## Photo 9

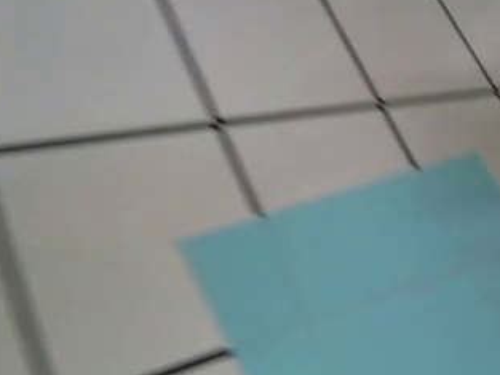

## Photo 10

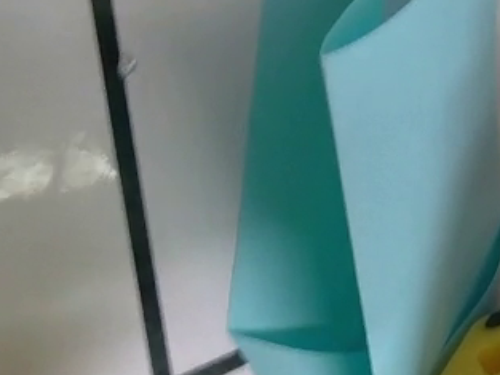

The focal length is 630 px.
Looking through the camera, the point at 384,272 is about 13.9 cm away.
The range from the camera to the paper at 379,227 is 13.8 cm.
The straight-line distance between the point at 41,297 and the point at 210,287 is 3.2 cm.
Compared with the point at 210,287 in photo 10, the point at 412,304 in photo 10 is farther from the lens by 2.6 cm.
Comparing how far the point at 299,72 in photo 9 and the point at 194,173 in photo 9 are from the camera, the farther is the point at 299,72 in photo 9.
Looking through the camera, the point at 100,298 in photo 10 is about 11.0 cm away.
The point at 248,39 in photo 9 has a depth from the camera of 33.0 cm.
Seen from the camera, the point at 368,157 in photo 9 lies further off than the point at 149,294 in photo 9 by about 7.8 cm.
